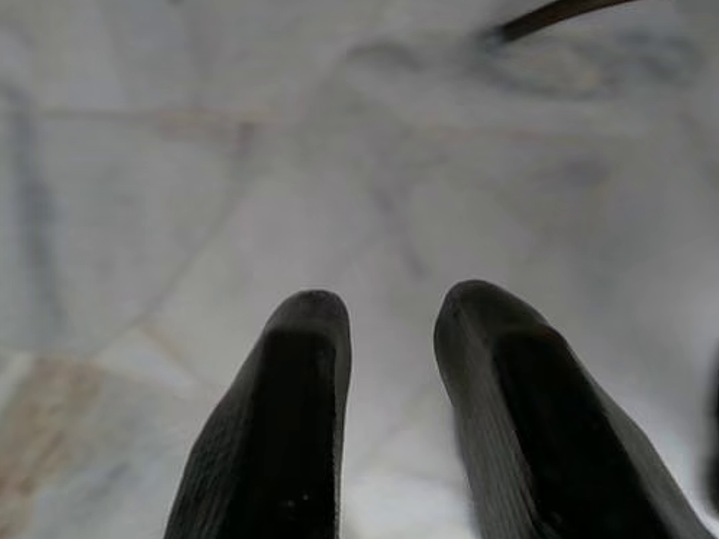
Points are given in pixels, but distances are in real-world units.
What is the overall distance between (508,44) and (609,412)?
2.443 feet

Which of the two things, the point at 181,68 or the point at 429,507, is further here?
the point at 181,68

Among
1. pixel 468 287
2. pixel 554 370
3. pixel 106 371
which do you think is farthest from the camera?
pixel 106 371

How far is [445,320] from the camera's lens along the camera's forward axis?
0.095 meters

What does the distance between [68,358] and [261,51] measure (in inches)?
19.40

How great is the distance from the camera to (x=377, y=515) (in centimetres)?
66.7

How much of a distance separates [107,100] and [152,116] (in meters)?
0.071

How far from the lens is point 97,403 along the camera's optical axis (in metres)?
0.785

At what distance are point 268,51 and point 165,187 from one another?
0.230 m

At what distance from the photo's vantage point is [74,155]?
2.670ft

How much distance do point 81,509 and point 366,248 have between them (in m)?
0.518

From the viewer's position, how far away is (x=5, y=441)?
0.807 meters

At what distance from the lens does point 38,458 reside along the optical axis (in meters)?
0.796

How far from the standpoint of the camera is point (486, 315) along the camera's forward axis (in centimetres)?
8.1

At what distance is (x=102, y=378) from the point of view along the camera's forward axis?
0.787 meters

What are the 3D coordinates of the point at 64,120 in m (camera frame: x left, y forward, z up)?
(0.412, 0.817, 0.208)

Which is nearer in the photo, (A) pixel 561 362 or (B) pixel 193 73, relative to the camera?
(A) pixel 561 362

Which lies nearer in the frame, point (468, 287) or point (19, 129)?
point (468, 287)

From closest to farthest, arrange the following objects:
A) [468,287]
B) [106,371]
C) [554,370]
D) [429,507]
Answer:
[554,370], [468,287], [429,507], [106,371]

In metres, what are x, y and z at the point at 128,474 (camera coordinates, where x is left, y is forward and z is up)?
(0.303, 0.768, -0.269)

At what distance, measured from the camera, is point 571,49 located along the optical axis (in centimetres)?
70.0

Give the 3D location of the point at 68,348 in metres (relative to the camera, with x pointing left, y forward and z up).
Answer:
(0.396, 0.799, -0.108)

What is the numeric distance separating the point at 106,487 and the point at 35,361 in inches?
7.85
